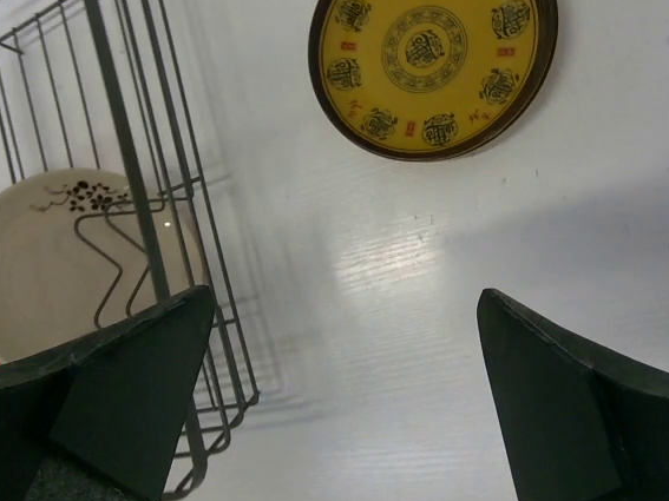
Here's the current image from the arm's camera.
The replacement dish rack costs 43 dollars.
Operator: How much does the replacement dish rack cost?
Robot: The replacement dish rack costs 43 dollars.
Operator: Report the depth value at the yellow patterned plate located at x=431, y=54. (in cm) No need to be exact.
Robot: around 29 cm
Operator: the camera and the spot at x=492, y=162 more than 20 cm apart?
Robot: yes
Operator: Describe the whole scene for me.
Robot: Two dark gripper jaws reach in from the bottom over a pale, shiny surface. On the left is a wire rack with a cream plate in it that has a dark floral design. Near the top lies a round yellow item with a dark rim and ornate patterns.
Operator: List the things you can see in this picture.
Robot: wire rack, cream plate, yellow patterned plate, gripper jaws, pale tabletop
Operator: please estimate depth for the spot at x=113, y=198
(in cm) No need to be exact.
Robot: around 34 cm
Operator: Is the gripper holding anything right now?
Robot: No, the gripper's jaws are open and nothing is between them.
